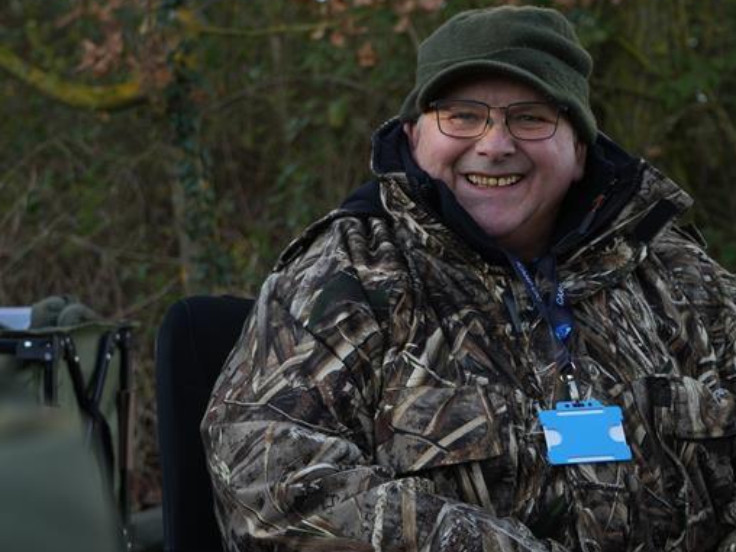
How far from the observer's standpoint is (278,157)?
8.00 m

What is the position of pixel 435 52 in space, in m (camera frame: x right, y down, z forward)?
(0.13, -0.43, 3.17)

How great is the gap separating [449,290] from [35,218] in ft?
16.0

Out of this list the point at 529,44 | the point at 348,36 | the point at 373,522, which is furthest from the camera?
the point at 348,36

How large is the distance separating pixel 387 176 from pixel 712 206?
14.1 feet

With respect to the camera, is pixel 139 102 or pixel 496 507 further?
pixel 139 102

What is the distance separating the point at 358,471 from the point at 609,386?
551 millimetres

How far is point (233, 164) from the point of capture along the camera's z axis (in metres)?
8.00

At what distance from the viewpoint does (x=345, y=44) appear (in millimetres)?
7008

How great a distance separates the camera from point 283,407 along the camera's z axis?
275 cm

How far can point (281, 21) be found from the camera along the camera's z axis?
7.66 metres

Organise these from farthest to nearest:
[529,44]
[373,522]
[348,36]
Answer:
[348,36], [529,44], [373,522]

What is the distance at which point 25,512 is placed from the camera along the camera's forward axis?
2.15 feet

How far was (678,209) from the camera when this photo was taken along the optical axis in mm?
3246

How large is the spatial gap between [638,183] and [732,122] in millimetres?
3989

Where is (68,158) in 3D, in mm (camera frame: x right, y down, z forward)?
(-1432, -562, 7881)

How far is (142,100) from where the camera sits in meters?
6.96

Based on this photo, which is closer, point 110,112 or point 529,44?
point 529,44

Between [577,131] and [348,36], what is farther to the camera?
[348,36]

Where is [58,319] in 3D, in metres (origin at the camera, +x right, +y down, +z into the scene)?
(-0.81, 0.11, 4.33)

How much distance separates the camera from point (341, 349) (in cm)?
281

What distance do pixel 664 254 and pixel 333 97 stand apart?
434cm

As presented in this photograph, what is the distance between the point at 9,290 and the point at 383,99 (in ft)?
6.07
